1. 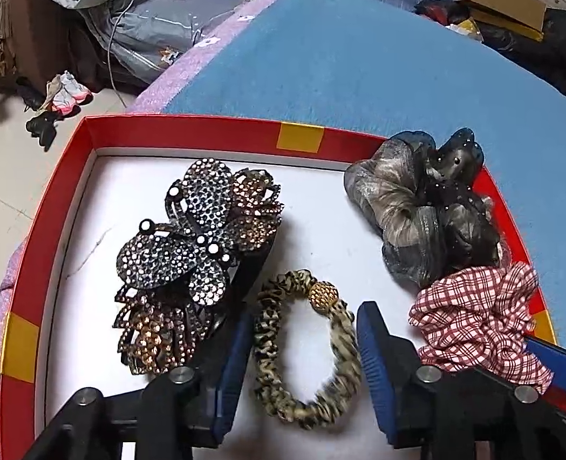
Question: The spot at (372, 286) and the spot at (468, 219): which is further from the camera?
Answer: the spot at (372, 286)

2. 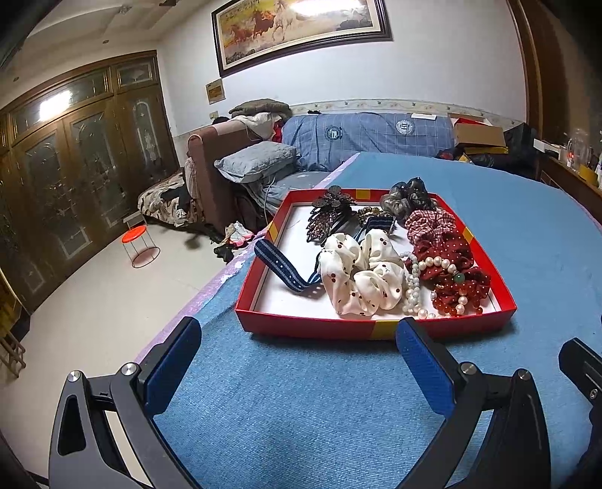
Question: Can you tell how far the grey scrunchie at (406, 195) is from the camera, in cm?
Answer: roughly 30.9 centimetres

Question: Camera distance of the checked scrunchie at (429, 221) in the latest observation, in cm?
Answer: roughly 25.7 centimetres

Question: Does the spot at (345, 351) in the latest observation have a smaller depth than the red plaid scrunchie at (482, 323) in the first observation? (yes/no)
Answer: no

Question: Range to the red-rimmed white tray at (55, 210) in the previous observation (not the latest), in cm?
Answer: roughly 13.2 centimetres

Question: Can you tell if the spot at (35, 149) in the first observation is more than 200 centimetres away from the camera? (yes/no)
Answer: no

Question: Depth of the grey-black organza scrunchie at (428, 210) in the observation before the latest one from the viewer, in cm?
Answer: roughly 14.6 centimetres

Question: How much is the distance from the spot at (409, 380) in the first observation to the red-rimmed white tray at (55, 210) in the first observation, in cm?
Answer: roughly 16.0 centimetres

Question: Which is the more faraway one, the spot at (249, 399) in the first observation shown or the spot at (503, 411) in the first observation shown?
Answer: the spot at (249, 399) in the first observation shown

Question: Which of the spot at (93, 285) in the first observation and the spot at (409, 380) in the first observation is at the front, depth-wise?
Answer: the spot at (409, 380) in the first observation

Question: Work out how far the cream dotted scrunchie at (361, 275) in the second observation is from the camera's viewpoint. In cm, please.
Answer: roughly 20.4 centimetres

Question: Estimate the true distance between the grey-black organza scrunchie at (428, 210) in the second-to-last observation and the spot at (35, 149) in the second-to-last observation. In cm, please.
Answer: roughly 157.0 centimetres

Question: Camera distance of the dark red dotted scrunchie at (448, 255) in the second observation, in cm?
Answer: roughly 20.5 centimetres

